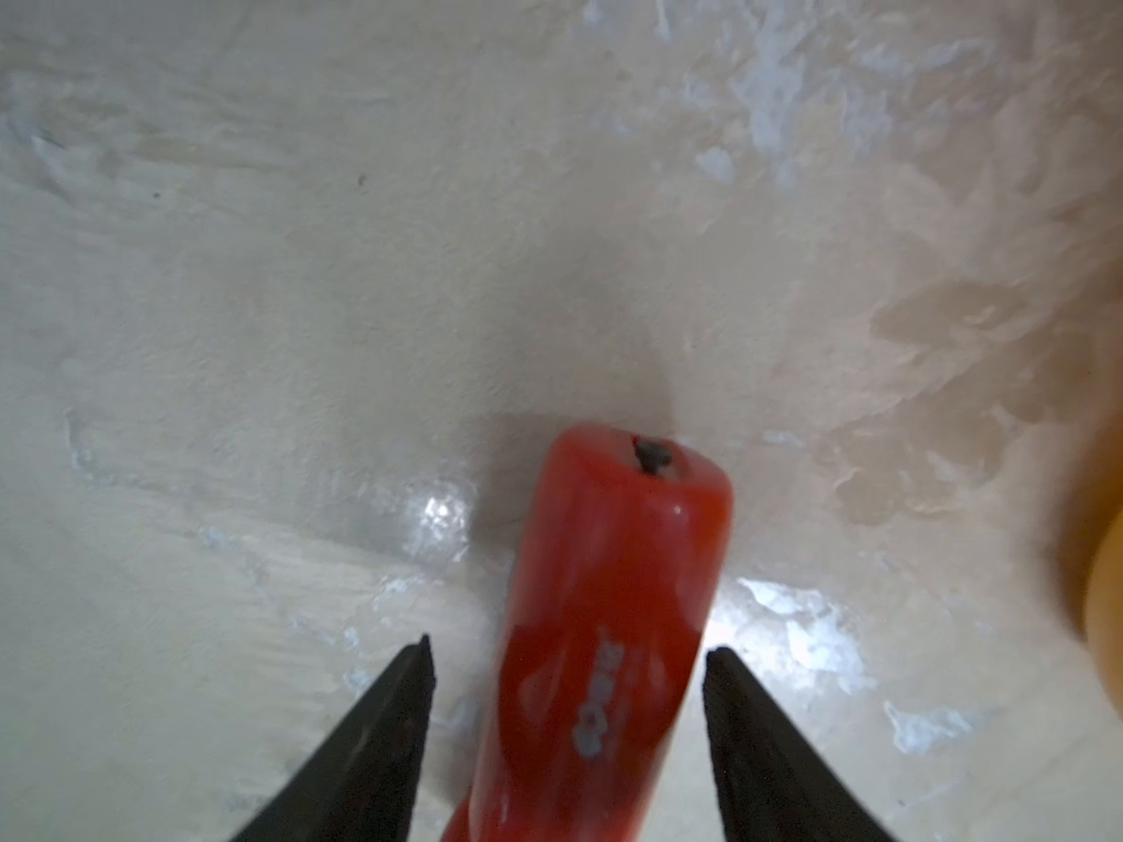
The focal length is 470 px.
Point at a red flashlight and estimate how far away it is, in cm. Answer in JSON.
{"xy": [619, 563], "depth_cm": 7.4}
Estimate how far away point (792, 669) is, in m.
0.114
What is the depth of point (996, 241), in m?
0.092
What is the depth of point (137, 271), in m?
0.100
